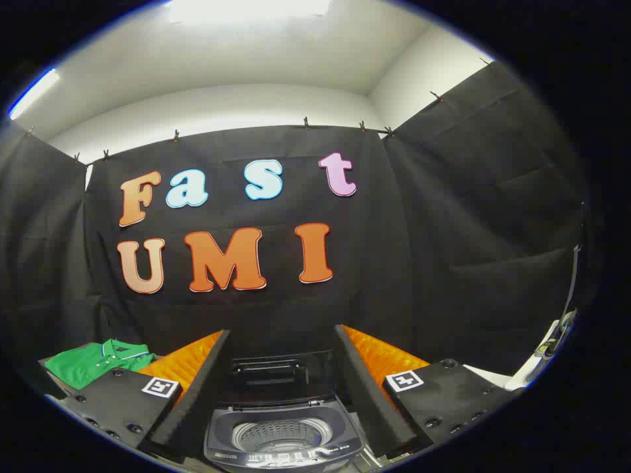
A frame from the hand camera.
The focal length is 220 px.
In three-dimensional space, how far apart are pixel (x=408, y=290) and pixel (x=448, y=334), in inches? ~15.9 inches
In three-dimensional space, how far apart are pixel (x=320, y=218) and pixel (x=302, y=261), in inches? ~10.7 inches
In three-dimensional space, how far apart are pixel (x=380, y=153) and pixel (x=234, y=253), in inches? ~46.5 inches
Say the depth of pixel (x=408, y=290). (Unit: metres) About 1.140 metres from the camera.
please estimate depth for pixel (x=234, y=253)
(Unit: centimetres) About 97.2 centimetres from the camera.
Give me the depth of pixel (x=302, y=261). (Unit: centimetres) Somewhere near 103.8 centimetres.
